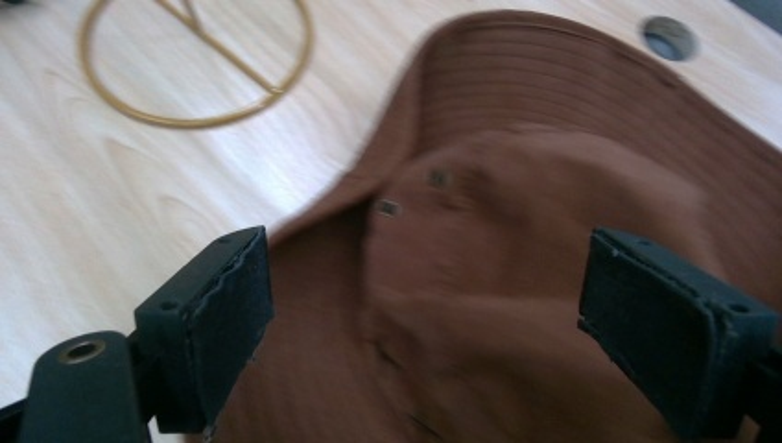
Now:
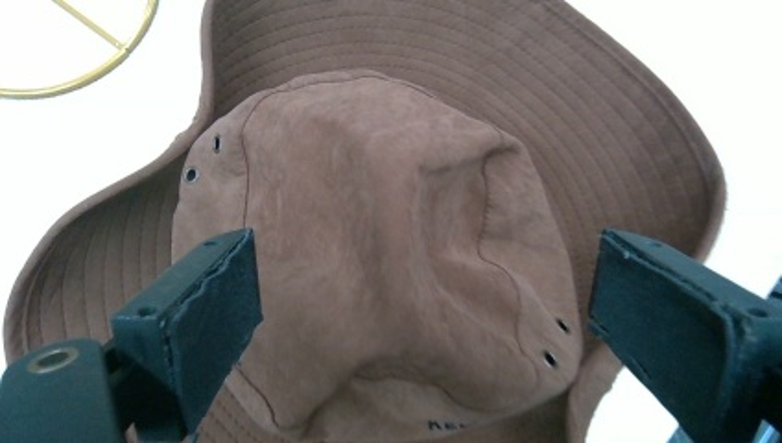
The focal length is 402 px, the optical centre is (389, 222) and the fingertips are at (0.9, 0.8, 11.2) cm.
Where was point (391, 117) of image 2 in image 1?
[634, 167]
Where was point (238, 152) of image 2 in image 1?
[466, 187]
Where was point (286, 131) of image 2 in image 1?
[534, 169]
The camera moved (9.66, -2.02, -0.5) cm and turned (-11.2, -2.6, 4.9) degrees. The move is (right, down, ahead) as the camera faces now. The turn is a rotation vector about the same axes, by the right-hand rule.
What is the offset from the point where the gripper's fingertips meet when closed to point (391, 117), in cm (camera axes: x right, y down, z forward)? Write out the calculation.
Match in image 1: (634, 167)
Lens distortion: small
With the camera's turn undone = (634, 167) rotated by (11.2, 2.6, -4.9) degrees = (664, 57)
Parallax in x = 664 - 391 = 273 px
Pixels from centre = 664 - 389 = 275 px
Depth = (focal length * move right - pixels from centre * move ahead) / parallax = (402 * 9.66 - 275 * (-0.5)) / 273 = (3883.32 - (-137.5)) / 273 = 4020.82 / 273 = 14.7 cm
Right of the camera = (x - centre x) * depth / focal length = (391 - 389) * 14.7 / 402 = 0.1 cm
Down from the camera = (y - centre y) * depth / focal length = (117 - 222) * 14.7 / 402 = -3.8 cm
From the fingertips = (right, down, depth) - fingertips = (0.1, -3.8, 14.7) - (0.9, 0.8, 11.2) = (-0.8, -4.6, 3.5) cm
Is that point where the fingertips would close? no
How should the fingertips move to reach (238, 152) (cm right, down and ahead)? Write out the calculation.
Match in image 1: (466, 187)
Lens distortion: small
With the camera's turn undone = (466, 187) rotated by (11.2, 2.6, -4.9) degrees = (482, 97)
Parallax in x = 482 - 238 = 244 px
Pixels from centre = 482 - 389 = 93 px
Depth = (focal length * move right - pixels from centre * move ahead) / parallax = (402 * 9.66 - 93 * (-0.5)) / 244 = (3883.32 - (-46.5)) / 244 = 3929.82 / 244 = 16.1 cm
Right of the camera = (x - centre x) * depth / focal length = (238 - 389) * 16.1 / 402 = -6.0 cm
Down from the camera = (y - centre y) * depth / focal length = (152 - 222) * 16.1 / 402 = -2.8 cm
From the fingertips = (right, down, depth) - fingertips = (-6.0, -2.8, 16.1) - (0.9, 0.8, 11.2) = (-6.9, -3.6, 4.9) cm
Is that point where the fingertips would close? no
